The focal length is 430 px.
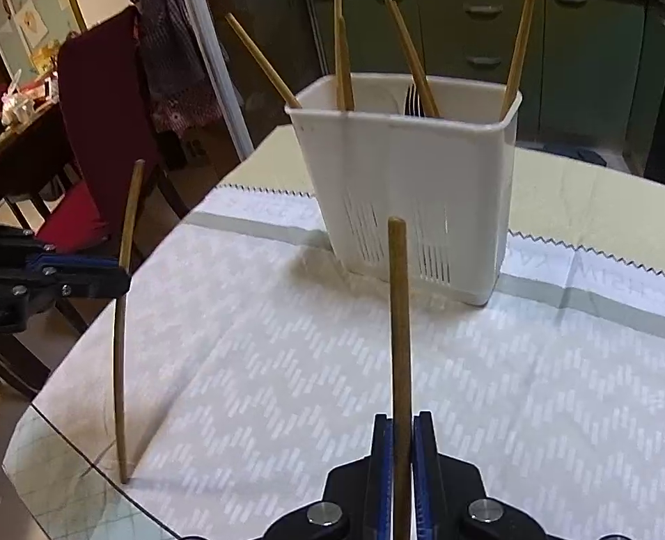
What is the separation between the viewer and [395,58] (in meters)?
1.595

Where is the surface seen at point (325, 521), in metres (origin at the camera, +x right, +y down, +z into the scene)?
(-0.003, 0.047, 0.070)

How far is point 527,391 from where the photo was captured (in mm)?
257

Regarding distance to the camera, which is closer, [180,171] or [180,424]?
[180,424]

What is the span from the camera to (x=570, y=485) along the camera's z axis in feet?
0.674

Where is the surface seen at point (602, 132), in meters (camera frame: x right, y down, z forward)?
(1.136, -0.645, 1.532)

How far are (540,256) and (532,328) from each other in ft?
0.258

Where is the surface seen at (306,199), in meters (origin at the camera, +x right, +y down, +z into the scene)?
(-0.029, -0.078, 0.468)

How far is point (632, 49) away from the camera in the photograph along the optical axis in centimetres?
119.8

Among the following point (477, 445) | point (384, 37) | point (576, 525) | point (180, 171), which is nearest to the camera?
point (576, 525)

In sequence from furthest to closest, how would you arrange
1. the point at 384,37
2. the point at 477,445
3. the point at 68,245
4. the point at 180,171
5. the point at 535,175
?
the point at 180,171, the point at 384,37, the point at 68,245, the point at 535,175, the point at 477,445

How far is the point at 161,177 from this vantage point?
1.472m

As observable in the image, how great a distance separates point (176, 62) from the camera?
3.754 feet

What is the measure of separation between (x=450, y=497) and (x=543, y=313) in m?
0.261

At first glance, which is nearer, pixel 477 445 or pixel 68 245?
pixel 477 445

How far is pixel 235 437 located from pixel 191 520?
0.071 metres

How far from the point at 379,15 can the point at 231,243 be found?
143.6 centimetres

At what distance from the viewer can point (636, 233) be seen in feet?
1.088

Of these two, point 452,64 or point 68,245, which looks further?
point 452,64

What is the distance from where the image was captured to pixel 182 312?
0.393m

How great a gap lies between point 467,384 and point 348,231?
144 mm

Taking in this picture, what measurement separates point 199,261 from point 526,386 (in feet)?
1.104

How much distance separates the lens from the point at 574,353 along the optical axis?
267 mm
